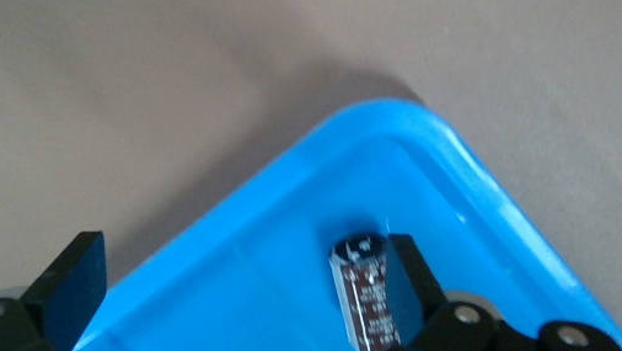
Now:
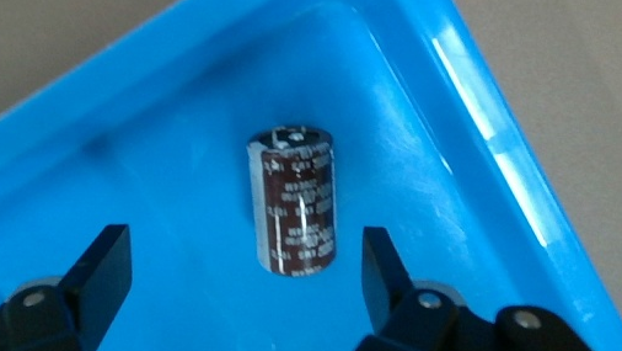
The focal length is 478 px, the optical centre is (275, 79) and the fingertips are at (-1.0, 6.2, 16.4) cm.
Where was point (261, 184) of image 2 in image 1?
[343, 288]
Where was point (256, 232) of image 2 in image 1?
[345, 321]
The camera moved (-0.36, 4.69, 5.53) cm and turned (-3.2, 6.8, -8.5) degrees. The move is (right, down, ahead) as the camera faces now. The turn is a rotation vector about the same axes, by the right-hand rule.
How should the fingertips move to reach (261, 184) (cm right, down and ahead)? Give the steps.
Match in image 1: (343, 288)
Lens distortion: small
With the camera's turn undone = (343, 288) rotated by (3.2, -6.8, 8.5) degrees = (256, 259)
Disparity in y = 259 - 184 = 75 px
Pixels from centre = 259 - 79 = 180 px
Depth = (focal length * move down - pixels from centre * move ahead) / disparity = (478 * 4.69 - 180 * 5.53) / 75 = (2241.82 - 995.4) / 75 = 1246.42 / 75 = 16.6 cm
Right of the camera = (x - centre x) * depth / focal length = (261 - 275) * 16.6 / 478 = -0.5 cm
Down from the camera = (y - centre y) * depth / focal length = (184 - 79) * 16.6 / 478 = 3.6 cm
From the fingertips = (right, down, depth) - fingertips = (-0.5, 3.6, 16.6) - (-1.0, 6.2, 16.4) = (0.5, -2.6, 0.2) cm
Between the fingers? no
